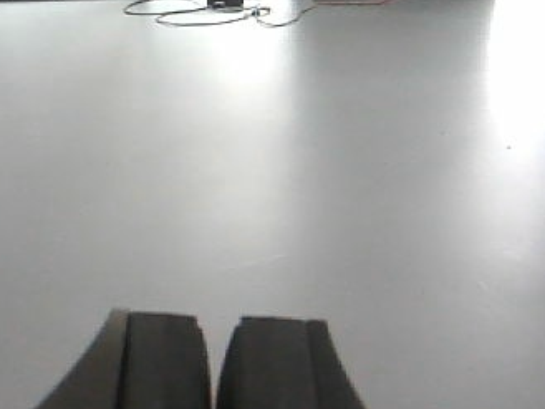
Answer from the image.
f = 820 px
depth of point column 539, row 14
a) 16.18 metres
b) 3.77 metres
c) 7.81 metres
d) 1.82 metres
b
What distance separates point column 48, row 156 from the camera?
a) 2.51 metres
b) 1.31 metres
a
Quick one: depth of point column 110, row 184?
a) 2.31 metres
b) 1.16 metres
c) 1.64 metres
a
